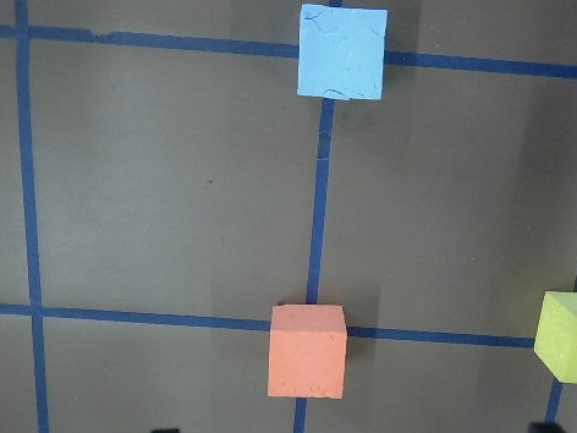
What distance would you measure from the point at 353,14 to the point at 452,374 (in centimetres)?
33.3

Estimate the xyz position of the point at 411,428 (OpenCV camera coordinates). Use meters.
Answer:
(0.118, 0.205, 0.539)

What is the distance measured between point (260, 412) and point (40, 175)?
292 millimetres

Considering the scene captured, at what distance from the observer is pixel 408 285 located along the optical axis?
503 millimetres

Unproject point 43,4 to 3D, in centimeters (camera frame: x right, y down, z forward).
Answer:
(-19.2, -16.6, 45.7)

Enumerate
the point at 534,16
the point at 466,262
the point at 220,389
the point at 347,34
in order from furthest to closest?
the point at 220,389 → the point at 466,262 → the point at 534,16 → the point at 347,34

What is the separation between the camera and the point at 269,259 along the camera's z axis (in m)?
0.502

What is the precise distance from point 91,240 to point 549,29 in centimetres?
41.8

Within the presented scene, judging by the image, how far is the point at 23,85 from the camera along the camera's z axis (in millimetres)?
472

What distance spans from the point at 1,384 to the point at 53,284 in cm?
11.8

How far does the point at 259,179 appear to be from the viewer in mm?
485

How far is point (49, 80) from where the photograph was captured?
47.1 cm

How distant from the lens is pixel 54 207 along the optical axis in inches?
19.54

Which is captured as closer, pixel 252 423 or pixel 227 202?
pixel 227 202

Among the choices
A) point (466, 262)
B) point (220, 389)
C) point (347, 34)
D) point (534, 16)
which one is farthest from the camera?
point (220, 389)

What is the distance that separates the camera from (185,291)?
0.512 metres

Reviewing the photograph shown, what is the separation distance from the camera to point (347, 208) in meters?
0.488

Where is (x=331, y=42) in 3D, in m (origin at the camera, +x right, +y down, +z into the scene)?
(0.030, -0.121, 0.399)

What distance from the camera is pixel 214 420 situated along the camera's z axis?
1.781ft

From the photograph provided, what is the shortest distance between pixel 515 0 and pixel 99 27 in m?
0.327

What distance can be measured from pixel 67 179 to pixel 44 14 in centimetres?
13.2

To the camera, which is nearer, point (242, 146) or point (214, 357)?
point (242, 146)
